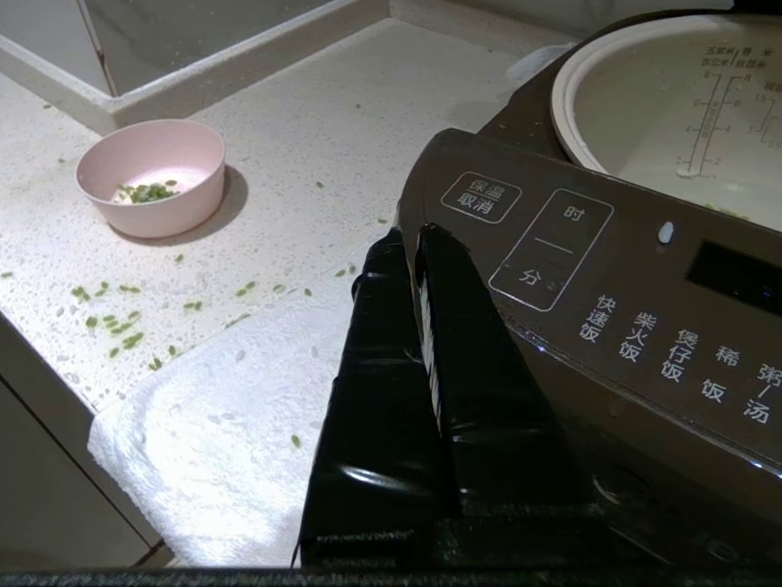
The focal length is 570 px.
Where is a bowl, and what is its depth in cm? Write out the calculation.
Pixel: (159, 152)
Edge pixels: (76, 179), (223, 179)
Size in the image = 223 − 76 = 147 px
True size ≈ 11.8 cm
Distance from the camera = focal length × true size ÷ size in the image = 570 × 11.8 ÷ 147 = 45.8 cm
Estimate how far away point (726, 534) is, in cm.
12.8
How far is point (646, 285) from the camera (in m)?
0.150
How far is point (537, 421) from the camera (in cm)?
7.9
